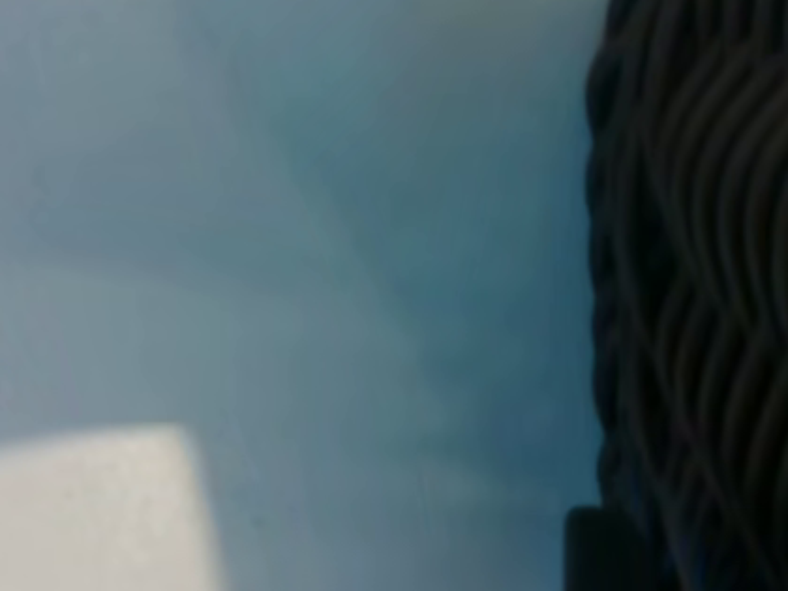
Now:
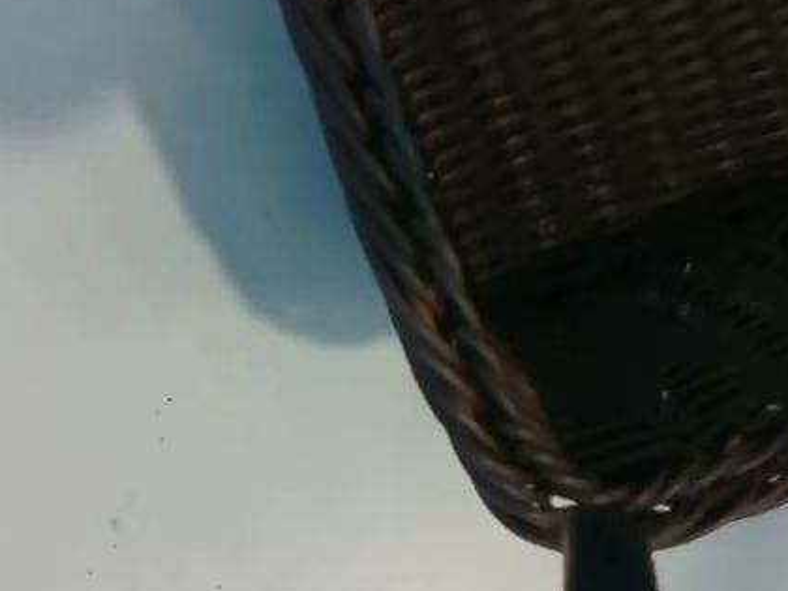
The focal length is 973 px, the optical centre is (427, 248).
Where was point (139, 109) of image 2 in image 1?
[144, 369]
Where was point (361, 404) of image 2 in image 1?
out of view
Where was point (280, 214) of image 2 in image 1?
[357, 565]
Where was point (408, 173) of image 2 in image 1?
moved
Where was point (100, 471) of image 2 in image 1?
out of view
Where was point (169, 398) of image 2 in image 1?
out of view
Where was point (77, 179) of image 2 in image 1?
out of view
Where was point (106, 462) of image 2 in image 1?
out of view
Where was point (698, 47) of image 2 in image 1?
out of view
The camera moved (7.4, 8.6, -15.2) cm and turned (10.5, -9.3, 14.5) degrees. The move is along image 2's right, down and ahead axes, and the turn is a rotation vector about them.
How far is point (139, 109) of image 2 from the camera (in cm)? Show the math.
Match in image 1: (144, 369)
Lens distortion: small
Corrected for the turn = (144, 369) rotated by (-10.5, 9.3, -14.5) degrees = (361, 598)
Disparity in y = 598 - 109 = 489 px
Pixels from centre = 598 - 248 = 350 px
Depth = (focal length * move down - pixels from centre * move ahead) / disparity = (973 * 8.6 - 350 * (-15.2)) / 489 = (8367.8 - (-5320)) / 489 = 13687.8 / 489 = 28.0 cm
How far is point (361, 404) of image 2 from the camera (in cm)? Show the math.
Match in image 1: out of view, so can't triangulate
Depth by eye: about 30.5 cm
